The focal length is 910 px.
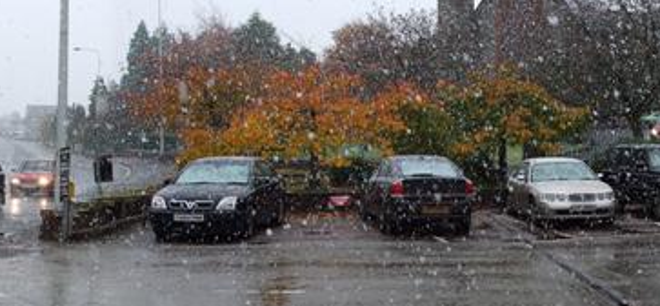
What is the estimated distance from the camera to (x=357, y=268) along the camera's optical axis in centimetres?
1211

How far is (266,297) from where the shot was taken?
9.75 m

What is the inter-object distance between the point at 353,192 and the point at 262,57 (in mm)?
52954

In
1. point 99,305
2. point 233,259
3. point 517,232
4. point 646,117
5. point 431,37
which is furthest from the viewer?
point 431,37

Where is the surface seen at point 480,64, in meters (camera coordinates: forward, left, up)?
(54.07, -8.65, 5.08)

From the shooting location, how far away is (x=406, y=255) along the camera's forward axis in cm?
1356

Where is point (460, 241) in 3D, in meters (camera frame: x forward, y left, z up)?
(15.81, -2.21, -1.51)

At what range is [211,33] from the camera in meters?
70.9

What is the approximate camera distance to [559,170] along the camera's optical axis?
19181 millimetres

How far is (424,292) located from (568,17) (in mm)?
33225

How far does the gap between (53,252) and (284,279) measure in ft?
14.8

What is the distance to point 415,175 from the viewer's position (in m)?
17.1

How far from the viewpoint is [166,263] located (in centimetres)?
1266

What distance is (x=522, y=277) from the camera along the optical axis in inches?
446

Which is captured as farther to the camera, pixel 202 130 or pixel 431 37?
pixel 431 37

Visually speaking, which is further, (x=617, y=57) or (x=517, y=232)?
(x=617, y=57)

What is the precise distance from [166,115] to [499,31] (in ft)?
114

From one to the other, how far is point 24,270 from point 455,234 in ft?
27.3

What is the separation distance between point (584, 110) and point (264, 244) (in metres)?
13.3

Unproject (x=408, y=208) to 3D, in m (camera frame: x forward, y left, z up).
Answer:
(16.42, -1.38, -0.99)

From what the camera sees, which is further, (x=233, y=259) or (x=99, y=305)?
(x=233, y=259)

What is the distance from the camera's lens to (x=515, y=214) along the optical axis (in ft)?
67.3

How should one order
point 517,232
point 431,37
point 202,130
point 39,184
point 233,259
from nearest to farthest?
point 233,259 → point 517,232 → point 202,130 → point 39,184 → point 431,37
